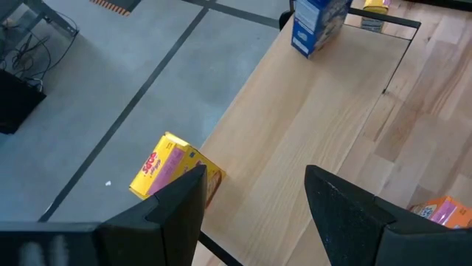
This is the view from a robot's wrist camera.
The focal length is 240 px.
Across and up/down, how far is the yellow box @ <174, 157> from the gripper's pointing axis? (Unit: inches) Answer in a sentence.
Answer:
The in-plane displacement from the gripper axis to the yellow box @ <174, 157> amounts to 3.0 inches left and 2.0 inches down.
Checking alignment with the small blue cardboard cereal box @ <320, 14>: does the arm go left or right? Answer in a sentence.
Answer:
The side of the gripper that the small blue cardboard cereal box @ <320, 14> is on is the right.
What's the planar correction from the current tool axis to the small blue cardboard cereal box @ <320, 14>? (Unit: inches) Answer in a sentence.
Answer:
Aligning the claw with the small blue cardboard cereal box @ <320, 14> in the tool frame takes 3.9 inches right and 3.8 inches up.
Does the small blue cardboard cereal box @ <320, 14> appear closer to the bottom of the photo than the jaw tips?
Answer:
No.
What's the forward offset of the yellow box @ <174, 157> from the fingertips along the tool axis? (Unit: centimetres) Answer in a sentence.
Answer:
To be level with the yellow box @ <174, 157>, the gripper must still advance 12.7 centimetres.
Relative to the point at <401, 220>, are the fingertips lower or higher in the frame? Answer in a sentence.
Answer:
The fingertips are higher in the frame.
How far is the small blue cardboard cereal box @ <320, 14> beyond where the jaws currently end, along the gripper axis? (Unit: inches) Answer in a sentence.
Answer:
Ignoring sideways offset, the small blue cardboard cereal box @ <320, 14> is ahead of the fingertips along the tool axis by 9.9 inches.
